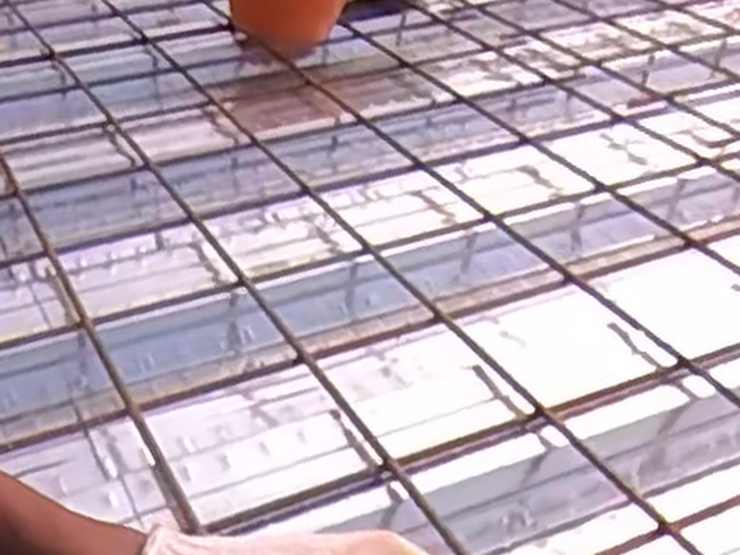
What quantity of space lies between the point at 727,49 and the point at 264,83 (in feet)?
2.29

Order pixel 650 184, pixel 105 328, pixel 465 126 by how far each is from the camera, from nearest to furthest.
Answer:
pixel 105 328 → pixel 650 184 → pixel 465 126

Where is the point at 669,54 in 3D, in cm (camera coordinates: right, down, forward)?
(44.7, -33.4, 161.2)

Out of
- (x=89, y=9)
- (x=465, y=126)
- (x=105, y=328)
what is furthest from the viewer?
(x=89, y=9)

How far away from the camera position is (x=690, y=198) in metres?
1.26

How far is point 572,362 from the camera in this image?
1.01 m

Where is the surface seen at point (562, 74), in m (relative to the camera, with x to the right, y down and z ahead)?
(0.277, -0.293, 1.545)

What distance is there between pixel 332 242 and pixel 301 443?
0.35 m

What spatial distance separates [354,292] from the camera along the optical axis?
1.09 m

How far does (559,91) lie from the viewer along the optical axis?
4.959 ft

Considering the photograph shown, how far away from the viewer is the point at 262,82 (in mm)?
1565

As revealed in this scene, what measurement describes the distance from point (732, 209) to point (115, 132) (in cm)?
76.6

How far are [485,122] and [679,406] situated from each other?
628 mm

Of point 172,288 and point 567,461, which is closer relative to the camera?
point 567,461

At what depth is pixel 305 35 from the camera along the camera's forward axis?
157.9 cm

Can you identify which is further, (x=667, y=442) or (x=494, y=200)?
(x=494, y=200)

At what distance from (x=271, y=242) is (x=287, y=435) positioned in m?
0.37

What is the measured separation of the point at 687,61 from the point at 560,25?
0.793ft

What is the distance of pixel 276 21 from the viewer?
5.188 ft

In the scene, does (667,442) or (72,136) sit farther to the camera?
(72,136)

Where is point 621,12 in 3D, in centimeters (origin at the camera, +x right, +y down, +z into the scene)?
(41.8, -44.2, 178.9)

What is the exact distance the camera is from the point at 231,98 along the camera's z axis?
4.893 feet

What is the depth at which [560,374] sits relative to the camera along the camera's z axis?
1.01 meters
